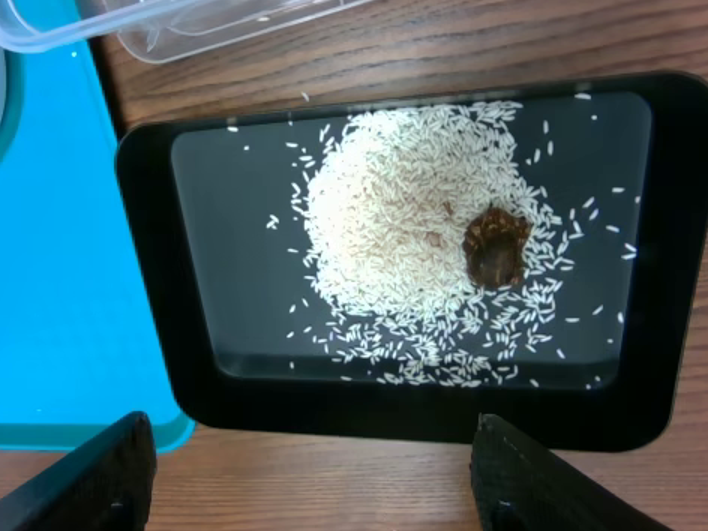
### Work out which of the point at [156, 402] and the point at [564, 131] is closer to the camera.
The point at [564, 131]

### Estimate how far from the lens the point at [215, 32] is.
24.1 cm

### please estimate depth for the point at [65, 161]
28.3 cm

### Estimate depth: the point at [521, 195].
25.4 cm

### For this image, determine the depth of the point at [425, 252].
27.2 cm

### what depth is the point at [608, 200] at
25.2 cm

